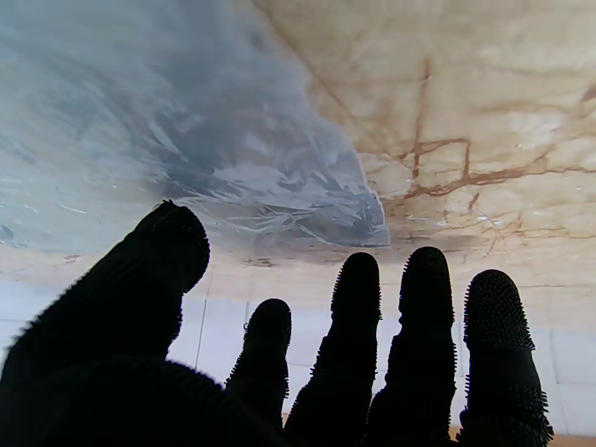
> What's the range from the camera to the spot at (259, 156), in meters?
About 0.09m from the camera.
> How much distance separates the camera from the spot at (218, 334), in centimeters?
40cm.
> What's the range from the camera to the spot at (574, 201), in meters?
Maybe 0.09m.
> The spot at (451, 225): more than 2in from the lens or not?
yes
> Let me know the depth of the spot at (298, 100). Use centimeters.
Roughly 7cm from the viewpoint.
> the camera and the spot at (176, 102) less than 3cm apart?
no
